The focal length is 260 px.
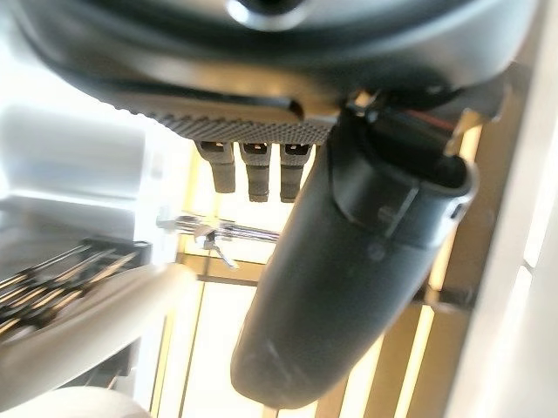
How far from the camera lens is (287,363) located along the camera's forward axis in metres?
0.08

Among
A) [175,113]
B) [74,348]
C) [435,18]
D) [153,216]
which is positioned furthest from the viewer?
[153,216]

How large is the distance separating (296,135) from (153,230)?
1.479ft

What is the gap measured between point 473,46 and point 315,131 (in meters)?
0.04

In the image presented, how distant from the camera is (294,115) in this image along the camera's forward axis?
0.06 meters

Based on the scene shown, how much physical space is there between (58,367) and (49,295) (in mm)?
109

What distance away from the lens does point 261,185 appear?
0.529ft

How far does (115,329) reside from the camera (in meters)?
0.18

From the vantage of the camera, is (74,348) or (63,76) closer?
(63,76)

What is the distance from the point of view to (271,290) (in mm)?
70

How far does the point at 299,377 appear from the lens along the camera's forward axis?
0.255 ft

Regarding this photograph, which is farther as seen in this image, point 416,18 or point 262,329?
point 262,329

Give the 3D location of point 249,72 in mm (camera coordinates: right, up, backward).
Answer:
(-7, 26, -47)

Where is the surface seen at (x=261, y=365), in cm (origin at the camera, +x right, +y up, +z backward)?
(-0.8, -4.4, -8.0)

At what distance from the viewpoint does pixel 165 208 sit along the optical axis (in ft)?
1.52

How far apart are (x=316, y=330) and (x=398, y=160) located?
46 millimetres

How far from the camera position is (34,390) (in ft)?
0.46

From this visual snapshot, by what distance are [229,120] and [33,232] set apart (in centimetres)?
50.2

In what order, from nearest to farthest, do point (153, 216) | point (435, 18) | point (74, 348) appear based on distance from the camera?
point (435, 18) < point (74, 348) < point (153, 216)

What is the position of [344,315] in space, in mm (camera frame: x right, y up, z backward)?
(13, -23, -65)

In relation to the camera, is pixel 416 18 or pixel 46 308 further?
pixel 46 308

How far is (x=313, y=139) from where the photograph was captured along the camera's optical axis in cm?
8.0

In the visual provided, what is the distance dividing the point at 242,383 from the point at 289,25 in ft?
0.32
